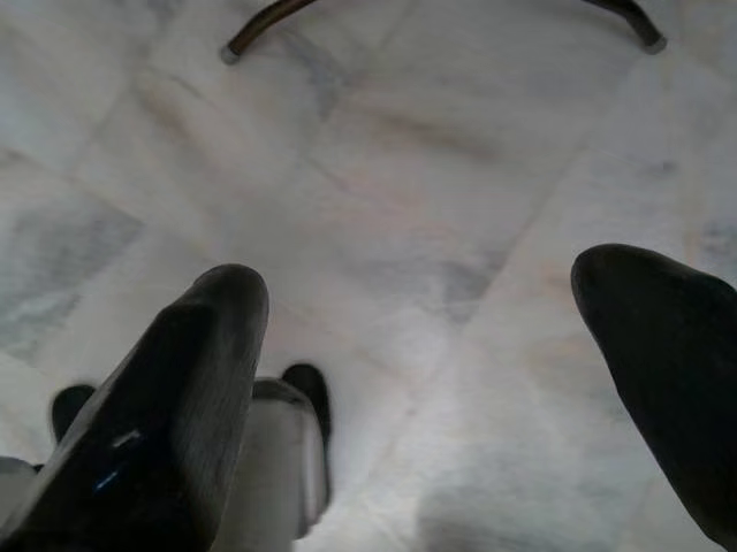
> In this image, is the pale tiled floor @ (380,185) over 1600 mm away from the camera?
no
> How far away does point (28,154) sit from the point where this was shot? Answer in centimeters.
65.6 cm
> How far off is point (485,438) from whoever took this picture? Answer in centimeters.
60.9 cm
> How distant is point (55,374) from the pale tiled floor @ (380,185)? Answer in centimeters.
50.0 cm
